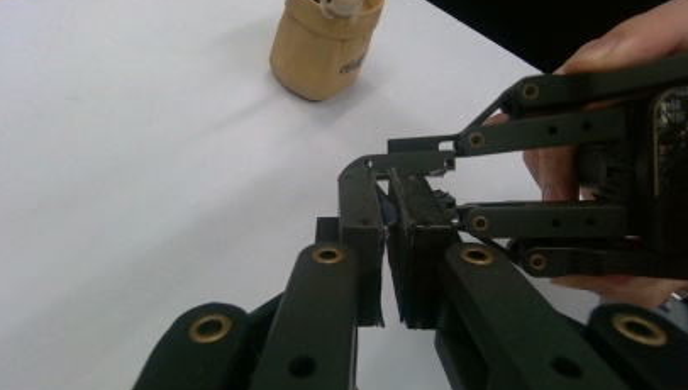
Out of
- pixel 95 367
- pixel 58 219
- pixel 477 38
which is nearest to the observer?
pixel 95 367

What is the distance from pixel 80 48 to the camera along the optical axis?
0.274 meters

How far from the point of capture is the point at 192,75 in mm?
290

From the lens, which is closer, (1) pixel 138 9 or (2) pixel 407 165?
(2) pixel 407 165

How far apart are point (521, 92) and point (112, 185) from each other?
0.225 meters

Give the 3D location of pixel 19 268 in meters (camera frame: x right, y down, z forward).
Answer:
(-0.164, 0.037, 0.183)

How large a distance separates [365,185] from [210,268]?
0.469 feet

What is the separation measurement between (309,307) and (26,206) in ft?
0.725

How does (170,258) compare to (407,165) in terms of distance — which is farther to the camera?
(170,258)

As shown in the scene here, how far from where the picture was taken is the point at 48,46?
0.876 ft

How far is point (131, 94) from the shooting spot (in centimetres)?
26.4

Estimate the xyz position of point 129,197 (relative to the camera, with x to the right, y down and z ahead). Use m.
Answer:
(-0.130, 0.002, 0.221)

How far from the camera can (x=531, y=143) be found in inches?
4.83

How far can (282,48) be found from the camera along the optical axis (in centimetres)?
28.6

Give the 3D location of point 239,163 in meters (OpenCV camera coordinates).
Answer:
(-0.073, -0.022, 0.256)

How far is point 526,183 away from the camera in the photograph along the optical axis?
325mm

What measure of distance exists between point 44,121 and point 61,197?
0.062 meters

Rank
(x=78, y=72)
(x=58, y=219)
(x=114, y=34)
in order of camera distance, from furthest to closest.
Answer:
(x=114, y=34) > (x=78, y=72) > (x=58, y=219)

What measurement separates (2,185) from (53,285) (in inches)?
2.79

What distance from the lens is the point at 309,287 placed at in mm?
66

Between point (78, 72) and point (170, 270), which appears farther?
point (78, 72)

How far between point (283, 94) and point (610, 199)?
24.7 cm

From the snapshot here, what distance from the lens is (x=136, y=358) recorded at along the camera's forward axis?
0.176m
